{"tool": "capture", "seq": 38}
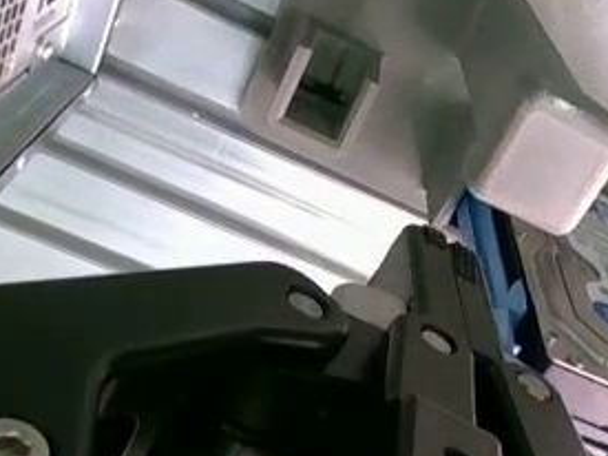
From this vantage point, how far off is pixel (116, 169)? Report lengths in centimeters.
36.6

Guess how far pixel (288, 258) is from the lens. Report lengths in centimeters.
37.8

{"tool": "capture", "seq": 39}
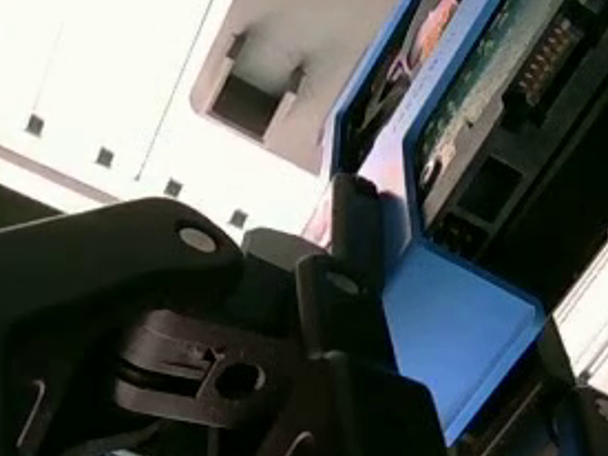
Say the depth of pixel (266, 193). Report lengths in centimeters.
50.2

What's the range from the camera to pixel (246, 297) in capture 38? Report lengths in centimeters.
11.1

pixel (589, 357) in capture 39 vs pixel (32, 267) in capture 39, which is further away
pixel (589, 357) in capture 39

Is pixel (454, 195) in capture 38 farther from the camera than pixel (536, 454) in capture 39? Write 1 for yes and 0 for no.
1

